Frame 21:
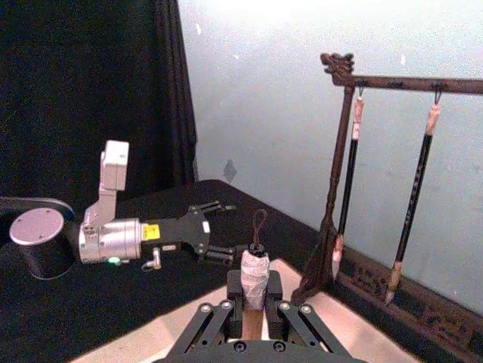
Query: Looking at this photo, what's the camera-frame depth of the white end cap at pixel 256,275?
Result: 0.14 meters.
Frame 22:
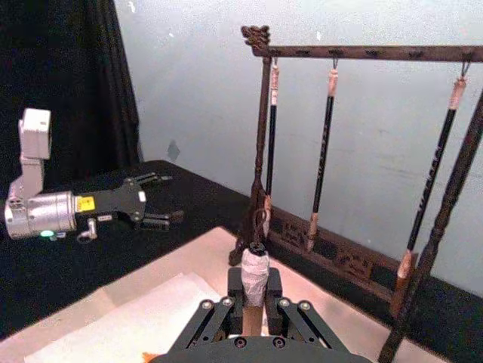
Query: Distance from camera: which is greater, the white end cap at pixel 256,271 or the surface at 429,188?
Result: The surface at 429,188.
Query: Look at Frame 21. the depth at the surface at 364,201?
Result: 0.59 meters.
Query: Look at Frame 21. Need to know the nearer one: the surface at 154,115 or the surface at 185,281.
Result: The surface at 185,281.
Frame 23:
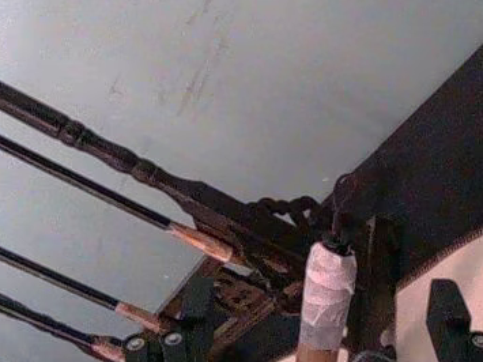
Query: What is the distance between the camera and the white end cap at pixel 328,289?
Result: 0.16 meters.
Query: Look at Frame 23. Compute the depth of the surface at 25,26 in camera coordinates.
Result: 0.45 meters.
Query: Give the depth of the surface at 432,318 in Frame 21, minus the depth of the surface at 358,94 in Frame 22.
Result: -0.13 meters.
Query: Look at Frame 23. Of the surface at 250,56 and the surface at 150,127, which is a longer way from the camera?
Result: The surface at 150,127.
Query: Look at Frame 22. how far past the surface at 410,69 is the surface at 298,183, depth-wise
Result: 0.21 meters.
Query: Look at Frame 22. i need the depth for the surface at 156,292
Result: 0.45 meters.
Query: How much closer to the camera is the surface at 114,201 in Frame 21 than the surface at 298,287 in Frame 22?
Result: 0.11 meters.
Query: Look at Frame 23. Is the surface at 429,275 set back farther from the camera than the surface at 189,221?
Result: Nope.
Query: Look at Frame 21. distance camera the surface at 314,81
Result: 0.61 meters.
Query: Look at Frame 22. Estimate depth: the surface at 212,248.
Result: 0.56 meters.
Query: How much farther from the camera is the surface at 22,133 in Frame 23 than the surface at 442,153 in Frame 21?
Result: 0.11 meters.
